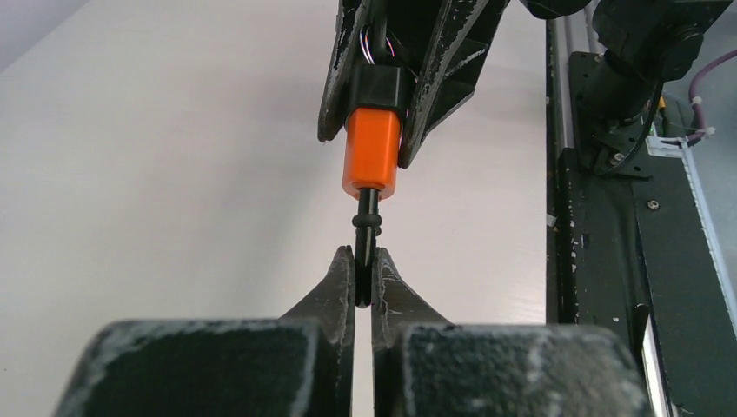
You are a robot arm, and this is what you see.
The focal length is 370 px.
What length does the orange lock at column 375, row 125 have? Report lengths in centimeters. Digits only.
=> 2.7
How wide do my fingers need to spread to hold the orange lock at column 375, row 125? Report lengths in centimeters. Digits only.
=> 1.8
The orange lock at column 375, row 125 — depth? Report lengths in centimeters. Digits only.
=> 12.7
